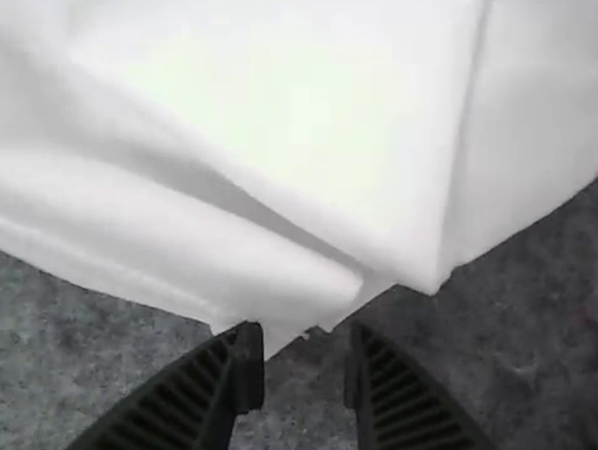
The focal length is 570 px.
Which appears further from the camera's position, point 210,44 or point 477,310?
point 477,310

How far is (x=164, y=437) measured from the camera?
0.300 feet

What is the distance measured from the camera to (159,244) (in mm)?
128

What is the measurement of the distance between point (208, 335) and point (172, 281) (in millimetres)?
17

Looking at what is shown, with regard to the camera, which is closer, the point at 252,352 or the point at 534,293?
the point at 252,352

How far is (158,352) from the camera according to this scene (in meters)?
0.137

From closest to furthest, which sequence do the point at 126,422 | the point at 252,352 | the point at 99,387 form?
the point at 126,422, the point at 252,352, the point at 99,387

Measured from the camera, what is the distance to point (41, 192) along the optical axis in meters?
0.121

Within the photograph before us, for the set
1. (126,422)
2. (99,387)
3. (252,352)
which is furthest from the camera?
(99,387)

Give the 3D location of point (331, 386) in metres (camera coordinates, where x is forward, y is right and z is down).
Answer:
(0.145, 0.008, 0.041)

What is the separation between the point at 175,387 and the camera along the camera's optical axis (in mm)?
103

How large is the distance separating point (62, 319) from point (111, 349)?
1.3cm

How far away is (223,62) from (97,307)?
0.208 feet

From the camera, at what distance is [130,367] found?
0.137 meters

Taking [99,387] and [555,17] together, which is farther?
[99,387]

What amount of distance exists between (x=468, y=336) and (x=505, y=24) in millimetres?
75

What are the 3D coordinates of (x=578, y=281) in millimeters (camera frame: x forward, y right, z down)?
(146, 72, 15)

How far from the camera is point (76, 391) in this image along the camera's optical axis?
0.137 m

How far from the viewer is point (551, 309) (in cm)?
14.7

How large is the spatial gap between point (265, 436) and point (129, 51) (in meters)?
0.098

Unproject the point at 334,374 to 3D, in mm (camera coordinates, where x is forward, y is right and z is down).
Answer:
(144, 9, 38)

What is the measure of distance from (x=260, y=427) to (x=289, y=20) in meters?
0.098

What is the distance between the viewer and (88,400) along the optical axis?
13.8cm
